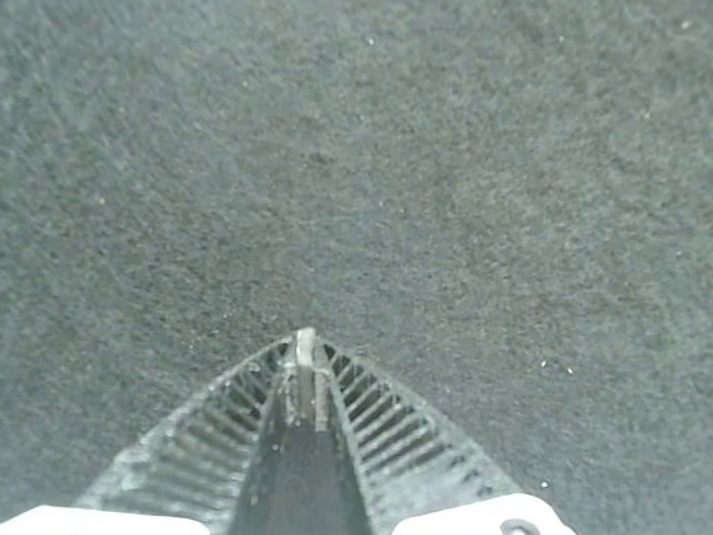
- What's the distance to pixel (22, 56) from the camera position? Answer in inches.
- 5.4 in.
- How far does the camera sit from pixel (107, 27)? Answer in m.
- 0.136 m.
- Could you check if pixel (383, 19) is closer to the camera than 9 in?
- Yes.
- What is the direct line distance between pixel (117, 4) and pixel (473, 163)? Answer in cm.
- 9.1 cm.
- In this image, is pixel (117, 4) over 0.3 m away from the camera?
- No.
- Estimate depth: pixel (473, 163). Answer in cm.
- 13.4 cm.
